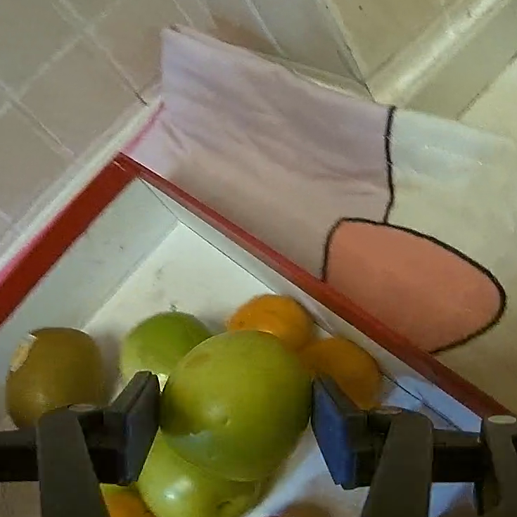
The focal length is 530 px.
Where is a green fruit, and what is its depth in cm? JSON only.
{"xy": [236, 401], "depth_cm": 12.5}
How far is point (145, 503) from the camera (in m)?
0.199
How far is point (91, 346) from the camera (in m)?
0.280
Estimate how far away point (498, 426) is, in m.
0.083
